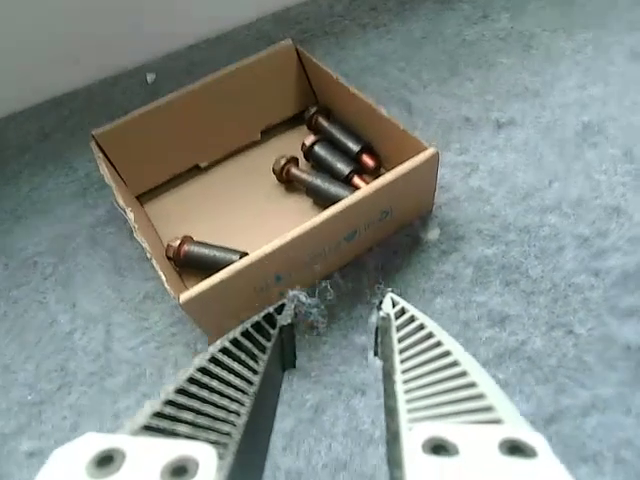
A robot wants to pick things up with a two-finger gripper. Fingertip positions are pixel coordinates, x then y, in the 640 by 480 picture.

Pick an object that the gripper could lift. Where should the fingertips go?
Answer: [[122, 268], [190, 241]]

